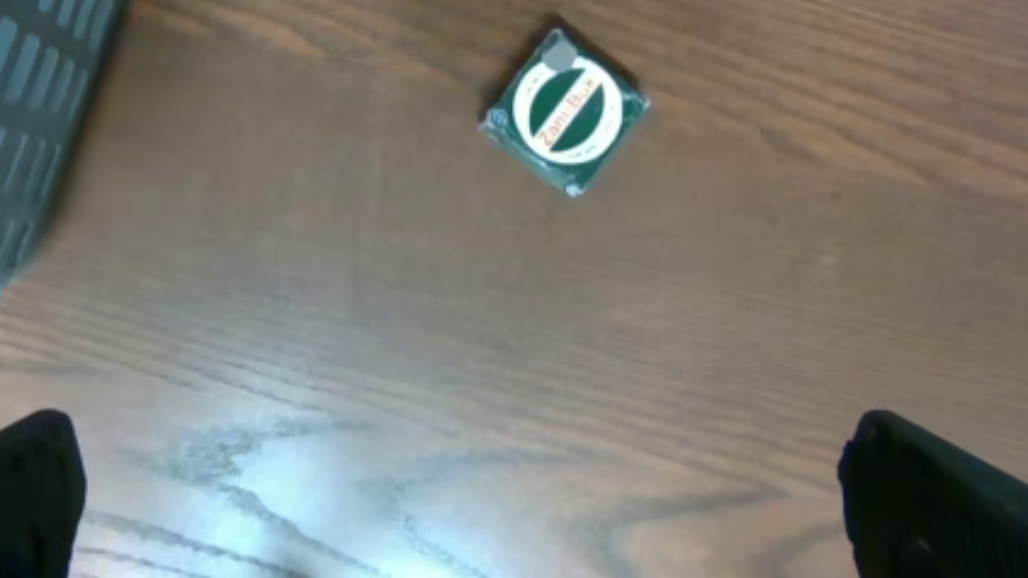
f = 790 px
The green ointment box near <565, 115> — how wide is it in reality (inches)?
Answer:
2.6 in
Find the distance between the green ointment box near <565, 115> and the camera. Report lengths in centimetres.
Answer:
40.4 cm
